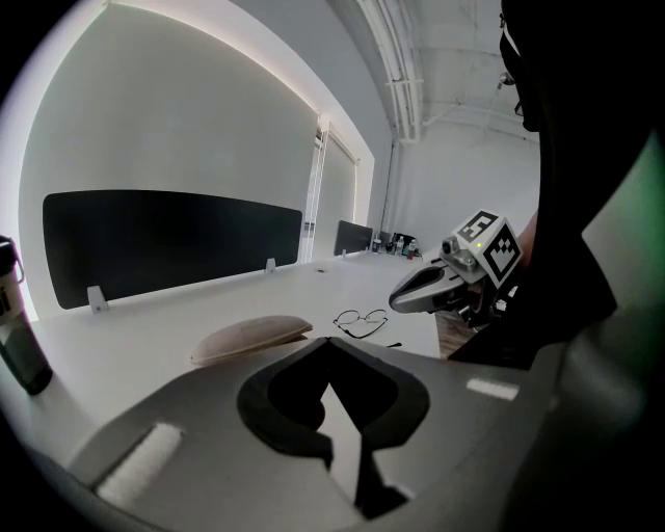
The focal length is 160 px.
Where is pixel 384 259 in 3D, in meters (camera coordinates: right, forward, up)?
(0.472, 1.343, 0.035)

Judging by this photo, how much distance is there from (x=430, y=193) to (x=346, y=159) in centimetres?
221.7

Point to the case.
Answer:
(249, 339)

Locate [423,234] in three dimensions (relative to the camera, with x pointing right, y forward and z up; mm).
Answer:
(1813, 2812, 573)

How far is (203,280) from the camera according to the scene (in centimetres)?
37.3

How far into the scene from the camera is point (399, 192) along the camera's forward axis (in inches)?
112.81

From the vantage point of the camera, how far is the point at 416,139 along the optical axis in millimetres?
2374

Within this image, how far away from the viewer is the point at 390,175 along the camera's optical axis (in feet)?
8.358

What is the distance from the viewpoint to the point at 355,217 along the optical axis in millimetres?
1708

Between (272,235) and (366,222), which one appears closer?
(272,235)

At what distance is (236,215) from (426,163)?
3.617 m

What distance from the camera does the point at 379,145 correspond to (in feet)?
5.666

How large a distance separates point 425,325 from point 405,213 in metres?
3.041

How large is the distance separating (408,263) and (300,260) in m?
0.927

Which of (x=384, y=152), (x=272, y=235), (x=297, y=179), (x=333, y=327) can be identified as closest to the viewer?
(x=333, y=327)

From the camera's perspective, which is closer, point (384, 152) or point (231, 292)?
point (231, 292)

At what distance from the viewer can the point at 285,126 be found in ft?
2.226

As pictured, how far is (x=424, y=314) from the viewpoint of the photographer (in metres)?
0.417
